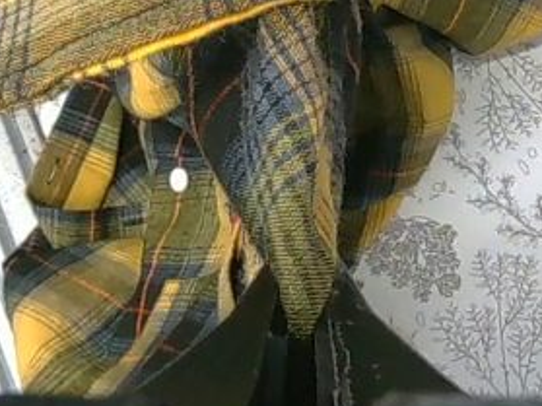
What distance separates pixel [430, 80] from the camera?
42.1 cm
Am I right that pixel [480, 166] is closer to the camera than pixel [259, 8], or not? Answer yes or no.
no
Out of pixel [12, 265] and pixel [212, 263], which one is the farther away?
pixel [12, 265]
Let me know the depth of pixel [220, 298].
34.7 cm
